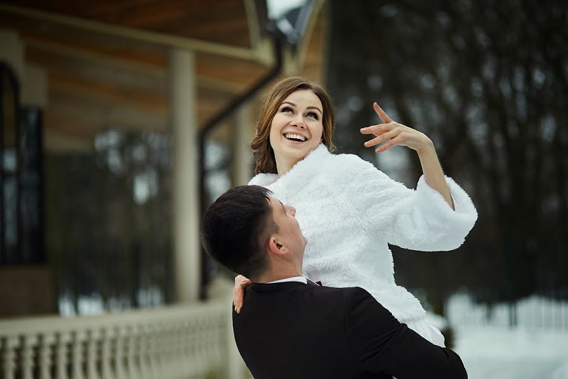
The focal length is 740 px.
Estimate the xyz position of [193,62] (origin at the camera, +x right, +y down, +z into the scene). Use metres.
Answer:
(-0.86, -1.20, 6.98)

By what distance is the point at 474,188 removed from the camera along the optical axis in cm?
1380

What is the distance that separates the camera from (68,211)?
14.9m

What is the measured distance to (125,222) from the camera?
1544cm

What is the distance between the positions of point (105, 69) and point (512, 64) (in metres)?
8.30

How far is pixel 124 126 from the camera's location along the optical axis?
35.2 ft

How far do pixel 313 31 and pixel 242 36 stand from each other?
1.27 meters

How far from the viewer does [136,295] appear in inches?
566

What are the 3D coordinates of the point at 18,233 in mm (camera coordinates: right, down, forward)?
(-2505, 414, 6941)

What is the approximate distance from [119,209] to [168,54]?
30.6 feet

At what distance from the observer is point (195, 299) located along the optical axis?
6.89 m

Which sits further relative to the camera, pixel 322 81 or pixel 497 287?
pixel 497 287

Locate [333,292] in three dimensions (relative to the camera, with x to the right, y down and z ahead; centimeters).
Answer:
(9, 19, 139)

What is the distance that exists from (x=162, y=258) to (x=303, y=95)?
45.9 feet

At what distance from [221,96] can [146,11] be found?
3.05 m

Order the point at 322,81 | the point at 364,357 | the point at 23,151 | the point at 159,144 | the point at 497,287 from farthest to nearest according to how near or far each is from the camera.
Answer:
the point at 159,144, the point at 497,287, the point at 322,81, the point at 23,151, the point at 364,357

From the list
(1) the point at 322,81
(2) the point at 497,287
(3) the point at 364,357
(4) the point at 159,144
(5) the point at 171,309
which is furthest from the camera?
(4) the point at 159,144

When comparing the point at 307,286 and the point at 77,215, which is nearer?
the point at 307,286

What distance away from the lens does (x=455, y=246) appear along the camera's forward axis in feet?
5.24

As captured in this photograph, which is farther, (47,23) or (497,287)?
(497,287)

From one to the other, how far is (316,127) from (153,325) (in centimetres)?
397

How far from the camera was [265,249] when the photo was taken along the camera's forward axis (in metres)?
1.44

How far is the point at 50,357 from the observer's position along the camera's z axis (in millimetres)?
4441
